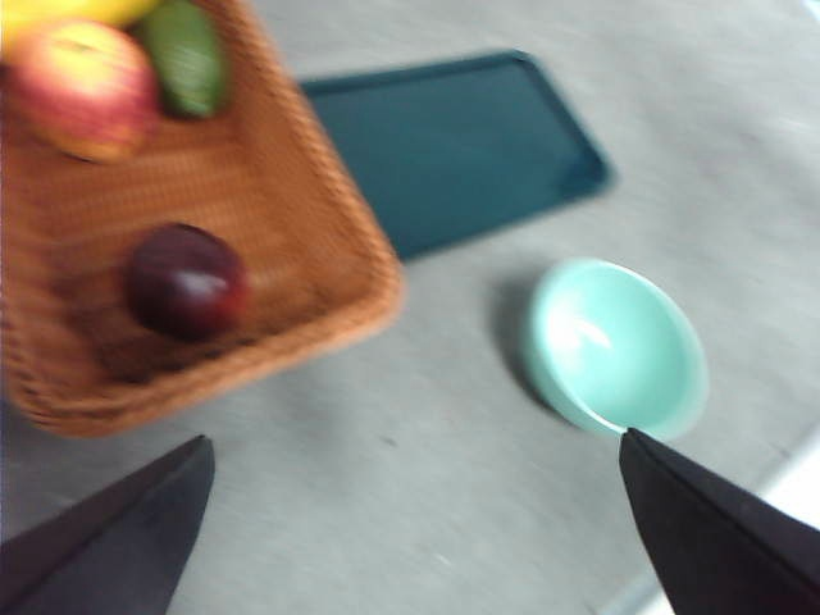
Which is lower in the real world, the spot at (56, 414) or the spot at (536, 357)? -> spot at (536, 357)
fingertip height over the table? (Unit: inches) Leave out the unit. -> 9.0
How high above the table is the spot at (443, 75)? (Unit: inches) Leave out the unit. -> 0.0
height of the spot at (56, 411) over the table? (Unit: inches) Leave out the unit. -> 2.5
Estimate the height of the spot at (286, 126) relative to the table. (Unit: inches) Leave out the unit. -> 2.2
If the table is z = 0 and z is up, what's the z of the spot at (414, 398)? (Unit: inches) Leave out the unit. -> 0.0
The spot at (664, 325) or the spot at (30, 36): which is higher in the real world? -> spot at (30, 36)
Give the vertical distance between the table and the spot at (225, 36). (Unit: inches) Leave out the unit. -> 2.0
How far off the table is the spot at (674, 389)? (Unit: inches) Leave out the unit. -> 1.4
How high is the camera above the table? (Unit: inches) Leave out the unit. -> 13.5
